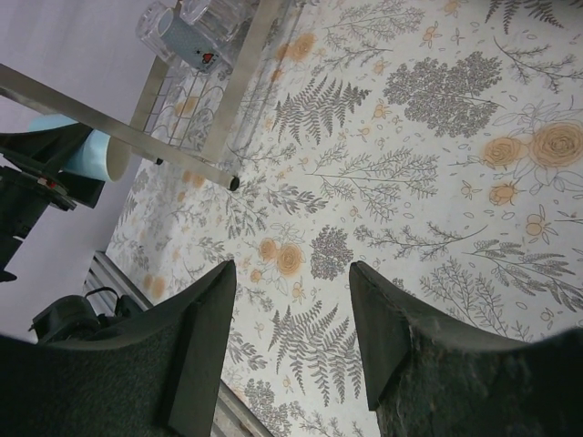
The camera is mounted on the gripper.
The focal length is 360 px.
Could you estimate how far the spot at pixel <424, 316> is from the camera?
8.6 centimeters
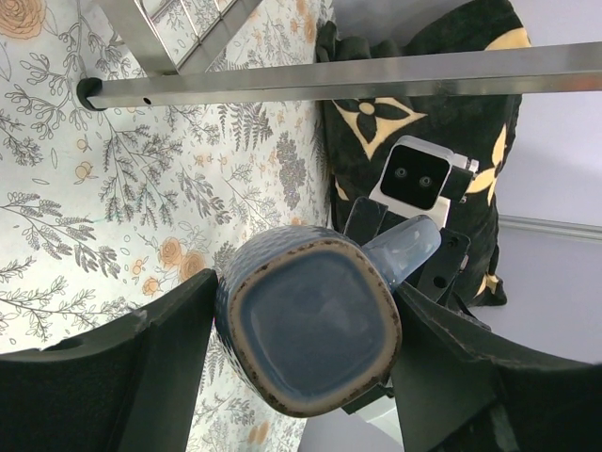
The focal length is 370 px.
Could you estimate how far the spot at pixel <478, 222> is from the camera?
67.1 centimeters
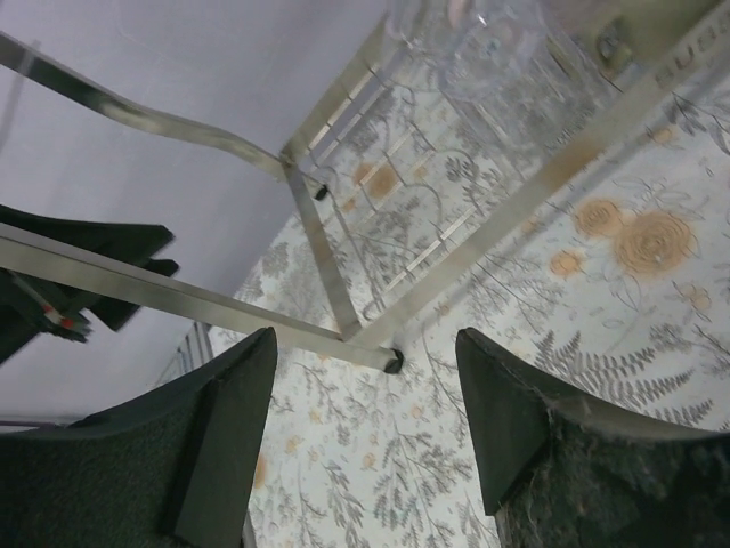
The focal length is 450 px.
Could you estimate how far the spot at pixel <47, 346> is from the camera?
64.3 centimeters
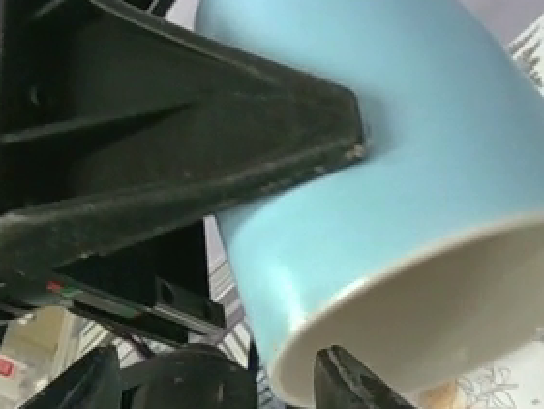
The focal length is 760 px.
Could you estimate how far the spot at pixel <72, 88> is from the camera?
18.0 centimeters
